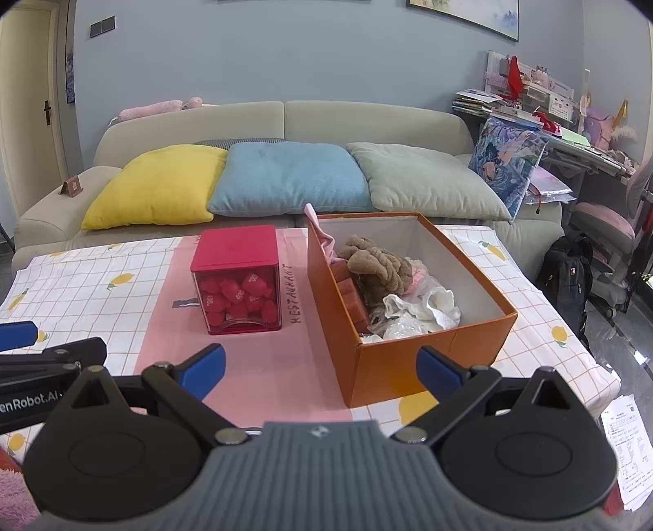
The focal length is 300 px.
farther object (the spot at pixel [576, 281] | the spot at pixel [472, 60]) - The spot at pixel [472, 60]
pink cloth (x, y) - [311, 213]
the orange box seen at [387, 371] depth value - 32.1 centimetres
